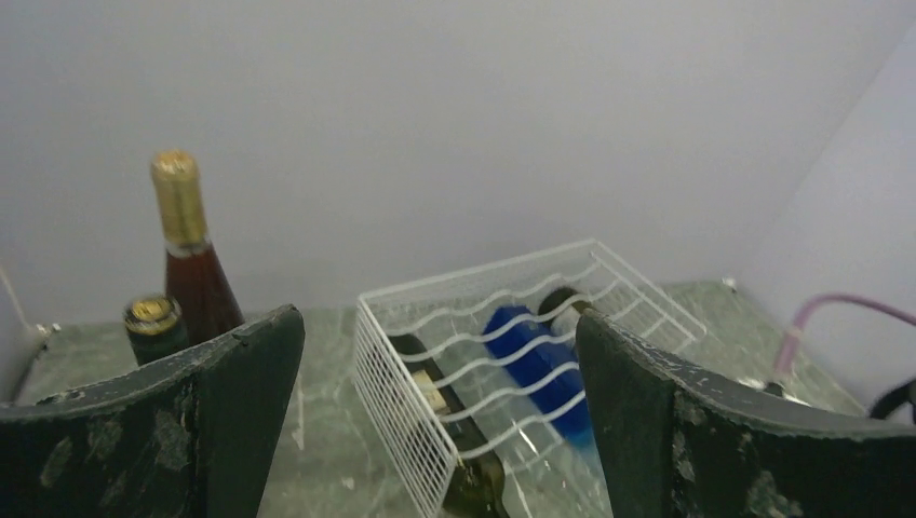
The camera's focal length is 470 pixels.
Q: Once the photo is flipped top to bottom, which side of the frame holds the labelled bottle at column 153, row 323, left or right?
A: left
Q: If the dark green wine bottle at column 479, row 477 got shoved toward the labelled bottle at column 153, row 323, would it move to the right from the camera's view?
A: no
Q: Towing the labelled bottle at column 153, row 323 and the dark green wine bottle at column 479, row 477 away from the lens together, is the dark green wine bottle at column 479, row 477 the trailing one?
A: no
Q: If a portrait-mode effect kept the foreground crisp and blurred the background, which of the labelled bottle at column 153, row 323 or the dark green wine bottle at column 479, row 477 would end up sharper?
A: the labelled bottle
